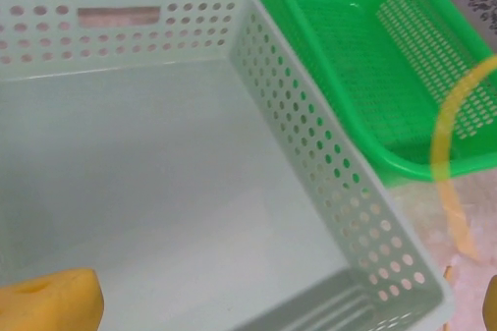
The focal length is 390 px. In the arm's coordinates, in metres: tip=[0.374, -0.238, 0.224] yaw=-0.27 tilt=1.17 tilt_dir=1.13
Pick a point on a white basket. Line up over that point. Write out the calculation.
White basket: at (166, 152)
Spot straight below the gripper: below the picture
Offset right in the picture ≈ -0.038 m
Offset up in the picture ≈ 0.178 m
Picture right, in the arm's axes = (cos(yaw), sin(yaw)) = (cos(-0.27), sin(-0.27)) = (0.964, -0.267)
Picture up, in the arm's axes = (-sin(yaw), cos(yaw)) = (0.267, 0.964)
Move = offset right × picture right + offset up × picture up = -0.038 × (0.964, -0.267) + 0.178 × (0.267, 0.964) = (0.011, 0.182) m
New position = tip + move = (0.374, -0.238) + (0.011, 0.182) = (0.385, -0.056) m
Length of the move = √(0.011² + 0.182²) = 0.182 m
Lined up to begin with (within 0.02 m)? 0.182 ≥ 0.02, so no
